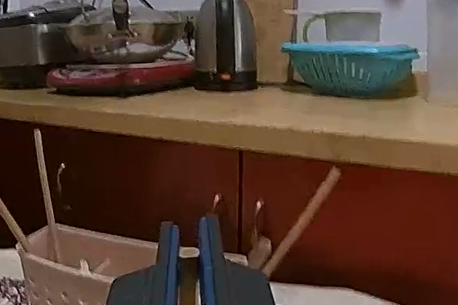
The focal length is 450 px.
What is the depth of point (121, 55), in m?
1.026
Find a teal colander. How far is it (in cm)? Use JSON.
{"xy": [351, 65], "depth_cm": 83.9}
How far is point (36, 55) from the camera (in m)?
1.170
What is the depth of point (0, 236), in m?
1.116
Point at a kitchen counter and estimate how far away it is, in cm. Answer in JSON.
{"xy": [257, 122], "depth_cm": 64.4}
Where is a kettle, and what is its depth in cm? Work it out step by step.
Position in the image: (226, 41)
Edges: (195, 39), (255, 39)
Apparent size = 255 − 195 = 60 px
True size ≈ 13.7 cm
Distance from the camera = focal length × true size / apparent size = 450 × 13.7 / 60 = 102.8 cm
